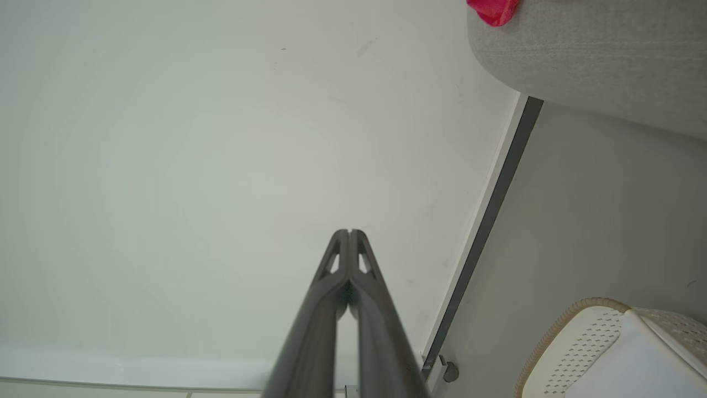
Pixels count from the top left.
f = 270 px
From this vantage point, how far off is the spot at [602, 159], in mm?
471

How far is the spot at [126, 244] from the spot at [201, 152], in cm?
38.1

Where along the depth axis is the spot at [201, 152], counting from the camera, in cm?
62.5

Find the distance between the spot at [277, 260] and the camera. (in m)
0.798

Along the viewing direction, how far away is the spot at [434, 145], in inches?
25.6

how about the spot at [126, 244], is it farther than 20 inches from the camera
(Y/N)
Y

